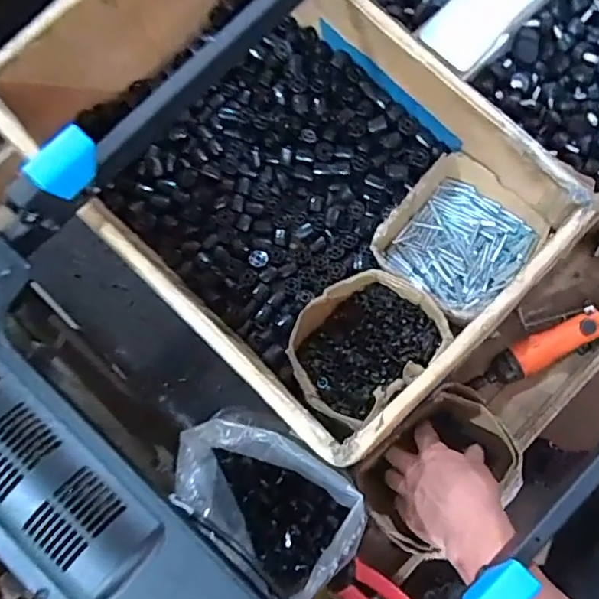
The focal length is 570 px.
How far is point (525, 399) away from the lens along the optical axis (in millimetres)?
678

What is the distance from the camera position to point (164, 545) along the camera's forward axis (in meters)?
0.426

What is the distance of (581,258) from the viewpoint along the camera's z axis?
693 mm

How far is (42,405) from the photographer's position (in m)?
0.462

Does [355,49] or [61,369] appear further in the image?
[61,369]

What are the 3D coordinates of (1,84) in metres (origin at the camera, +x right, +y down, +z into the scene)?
(-0.288, -0.209, 0.621)

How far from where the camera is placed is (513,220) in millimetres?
634

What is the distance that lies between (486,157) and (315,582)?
1.500 feet

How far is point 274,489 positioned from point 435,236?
0.340m

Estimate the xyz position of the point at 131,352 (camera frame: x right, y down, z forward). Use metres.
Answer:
(-0.217, 0.073, 0.787)

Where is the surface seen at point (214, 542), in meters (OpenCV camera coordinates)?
(-0.064, 0.188, 0.437)

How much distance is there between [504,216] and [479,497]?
32.5 cm

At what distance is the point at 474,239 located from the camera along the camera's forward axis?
651mm

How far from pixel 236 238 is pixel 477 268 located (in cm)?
28.9

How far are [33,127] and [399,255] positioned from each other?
1.419ft

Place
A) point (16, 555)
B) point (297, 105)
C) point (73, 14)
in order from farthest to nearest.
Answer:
point (297, 105) → point (73, 14) → point (16, 555)

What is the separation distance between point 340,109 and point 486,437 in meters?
0.421

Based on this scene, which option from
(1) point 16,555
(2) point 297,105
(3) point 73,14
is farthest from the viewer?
(2) point 297,105

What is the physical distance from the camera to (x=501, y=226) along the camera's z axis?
0.640 m

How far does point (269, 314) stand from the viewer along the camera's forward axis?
2.216ft

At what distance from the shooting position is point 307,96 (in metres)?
0.696

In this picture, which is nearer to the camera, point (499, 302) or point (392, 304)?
point (499, 302)

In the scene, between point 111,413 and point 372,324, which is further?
point 111,413
